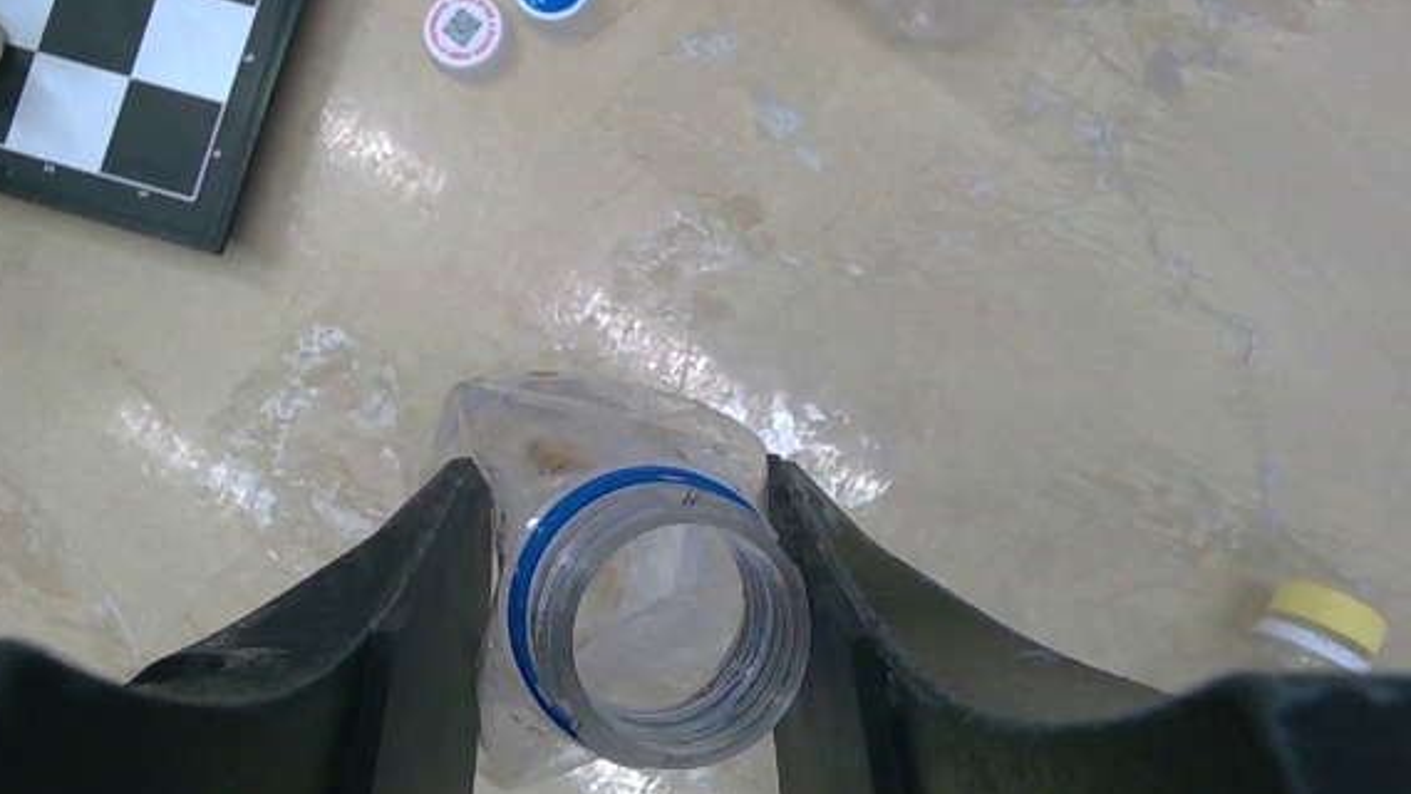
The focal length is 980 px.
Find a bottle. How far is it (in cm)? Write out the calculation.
Position in the image: (648, 641)
Edges: (495, 588), (777, 543)
Size in pixels = sqrt((777 - 495)**2 + (588 - 543)**2) = 286 px
Actual size ~ 3.7 cm
Depth = focal length * actual size / size in pixels = 980 * 3.7 / 286 = 12.7 cm
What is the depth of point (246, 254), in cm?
35.2
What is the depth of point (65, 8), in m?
0.340
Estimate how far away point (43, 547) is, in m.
0.346
